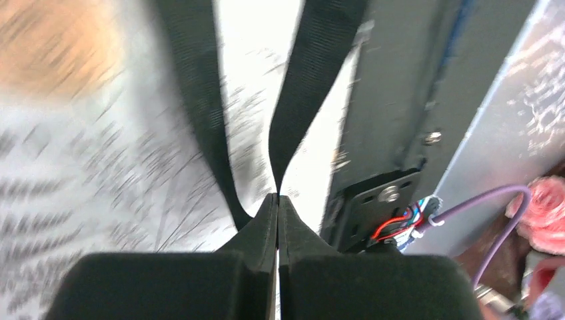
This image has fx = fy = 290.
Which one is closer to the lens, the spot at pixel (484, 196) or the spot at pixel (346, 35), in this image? The spot at pixel (346, 35).
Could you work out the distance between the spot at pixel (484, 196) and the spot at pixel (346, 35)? About 11.9 inches.
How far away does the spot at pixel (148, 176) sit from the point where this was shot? About 5.0 inches.
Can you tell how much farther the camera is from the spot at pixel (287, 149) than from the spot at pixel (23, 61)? About 2.7 inches.
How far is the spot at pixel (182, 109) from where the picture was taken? About 4.6 inches.
